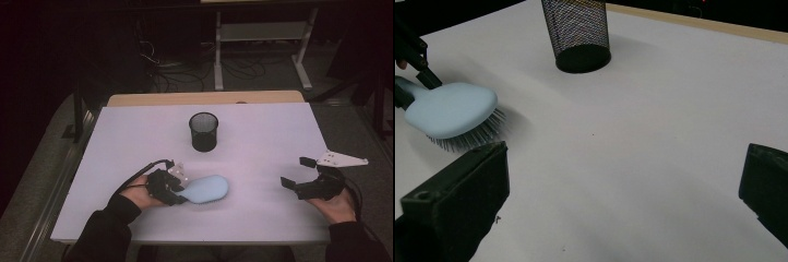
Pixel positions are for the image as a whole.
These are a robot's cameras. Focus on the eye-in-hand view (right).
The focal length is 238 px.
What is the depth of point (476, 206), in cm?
6.6
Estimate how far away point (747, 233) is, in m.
0.15
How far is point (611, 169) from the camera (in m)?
0.20
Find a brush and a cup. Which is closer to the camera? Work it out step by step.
Brush: at (451, 111), depth ≈ 23.0 cm
Cup: at (579, 33), depth ≈ 29.5 cm
Depths: 23.0 < 29.5
Answer: brush
